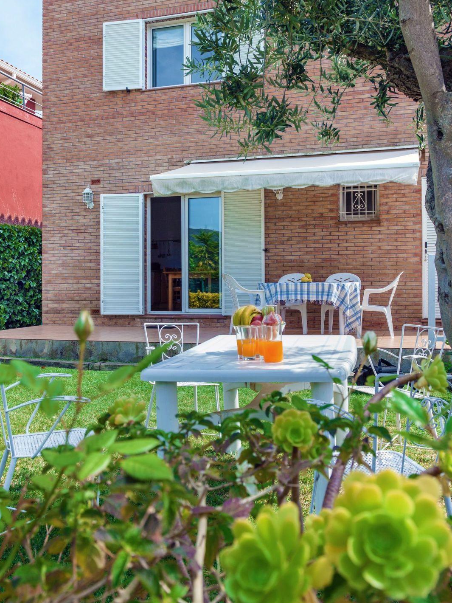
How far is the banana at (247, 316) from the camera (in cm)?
340.0
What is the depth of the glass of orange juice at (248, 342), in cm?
302.1
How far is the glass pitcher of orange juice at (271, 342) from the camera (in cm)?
295.3
